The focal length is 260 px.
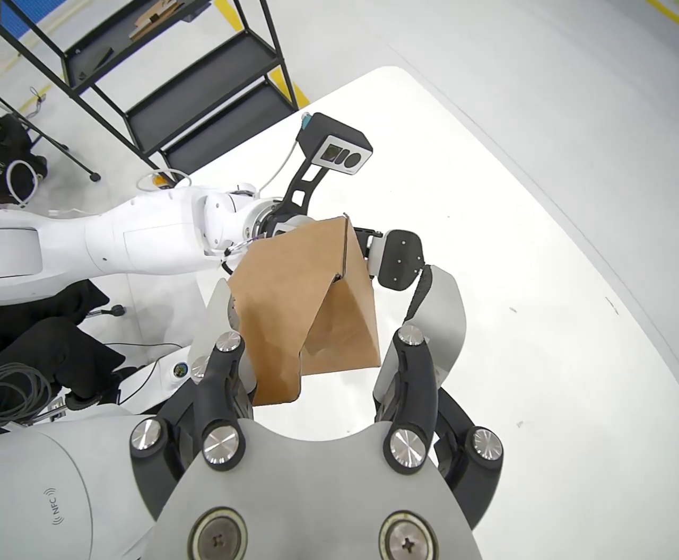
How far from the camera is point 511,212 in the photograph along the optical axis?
16.16 inches

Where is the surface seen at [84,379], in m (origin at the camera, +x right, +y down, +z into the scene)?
(-0.750, 0.348, 0.721)

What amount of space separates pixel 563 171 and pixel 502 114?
409mm

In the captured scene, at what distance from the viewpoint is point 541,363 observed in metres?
0.341

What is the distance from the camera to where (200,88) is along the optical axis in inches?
42.44

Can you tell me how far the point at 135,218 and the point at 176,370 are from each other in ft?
2.117

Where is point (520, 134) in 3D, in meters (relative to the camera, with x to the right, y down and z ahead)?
(0.936, -0.645, 1.166)

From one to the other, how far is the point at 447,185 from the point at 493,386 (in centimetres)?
33.5

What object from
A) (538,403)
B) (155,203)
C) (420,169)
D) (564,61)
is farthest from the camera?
(564,61)

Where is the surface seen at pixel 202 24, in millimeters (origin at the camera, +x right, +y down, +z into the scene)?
(-917, -1752, 1703)

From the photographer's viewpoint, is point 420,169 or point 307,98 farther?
point 307,98

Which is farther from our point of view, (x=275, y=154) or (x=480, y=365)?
(x=275, y=154)

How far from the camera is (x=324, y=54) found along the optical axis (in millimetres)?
1511

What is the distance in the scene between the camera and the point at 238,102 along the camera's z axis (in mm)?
1345

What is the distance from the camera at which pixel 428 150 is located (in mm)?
470

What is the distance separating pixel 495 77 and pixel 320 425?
70.91 inches

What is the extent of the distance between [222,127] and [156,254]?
4.261 feet

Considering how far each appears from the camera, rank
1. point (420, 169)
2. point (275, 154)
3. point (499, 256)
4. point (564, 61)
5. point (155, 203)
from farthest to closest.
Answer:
point (564, 61)
point (275, 154)
point (420, 169)
point (499, 256)
point (155, 203)

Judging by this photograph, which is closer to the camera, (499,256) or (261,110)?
(499,256)

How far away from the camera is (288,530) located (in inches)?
1.77

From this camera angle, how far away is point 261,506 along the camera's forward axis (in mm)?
48

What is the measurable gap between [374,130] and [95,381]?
1.077 meters

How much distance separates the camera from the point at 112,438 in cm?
31.9
